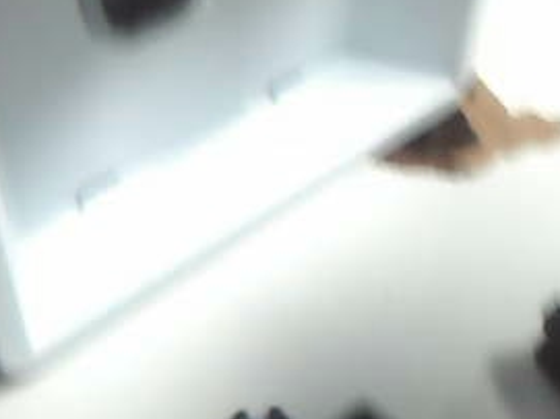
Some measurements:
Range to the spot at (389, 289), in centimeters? ~37.3 centimeters
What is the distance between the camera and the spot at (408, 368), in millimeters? ~348 millimeters
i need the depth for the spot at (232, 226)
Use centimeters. ~37.8 centimeters
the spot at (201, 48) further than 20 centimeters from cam yep
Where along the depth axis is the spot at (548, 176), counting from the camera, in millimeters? ~416 millimeters
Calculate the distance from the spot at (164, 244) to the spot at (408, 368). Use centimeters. ~10.6 centimeters
